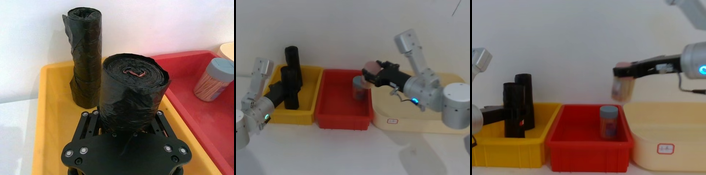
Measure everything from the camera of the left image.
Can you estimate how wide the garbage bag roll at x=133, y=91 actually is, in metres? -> It measures about 0.049 m.
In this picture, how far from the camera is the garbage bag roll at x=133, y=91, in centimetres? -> 9.4 cm.
